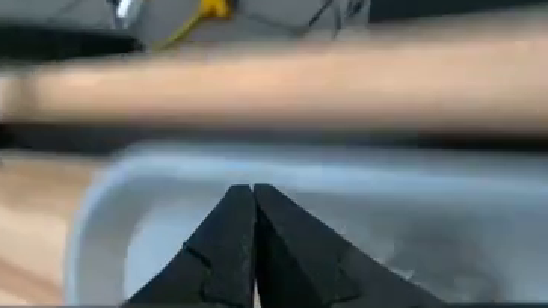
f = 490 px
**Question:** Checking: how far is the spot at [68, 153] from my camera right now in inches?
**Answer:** 8.6 in.

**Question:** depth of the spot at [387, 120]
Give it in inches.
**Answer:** 5.8 in.

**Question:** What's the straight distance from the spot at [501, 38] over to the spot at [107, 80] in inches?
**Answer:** 6.0 in.

